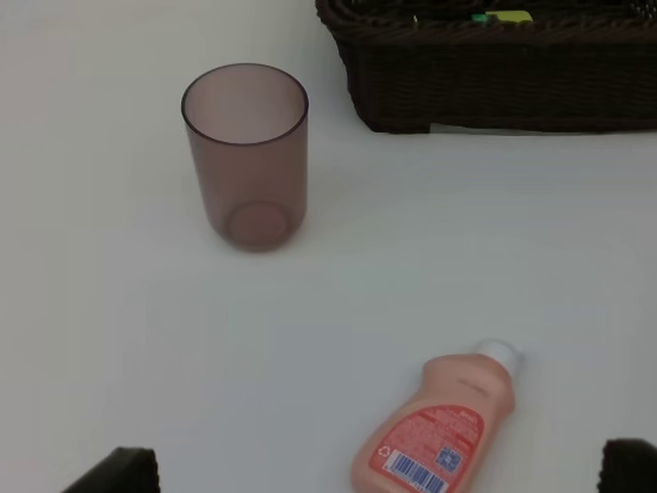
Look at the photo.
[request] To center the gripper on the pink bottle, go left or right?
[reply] Right.
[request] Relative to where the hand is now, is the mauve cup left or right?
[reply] Left.
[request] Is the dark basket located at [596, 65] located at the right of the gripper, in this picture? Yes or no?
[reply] Yes.
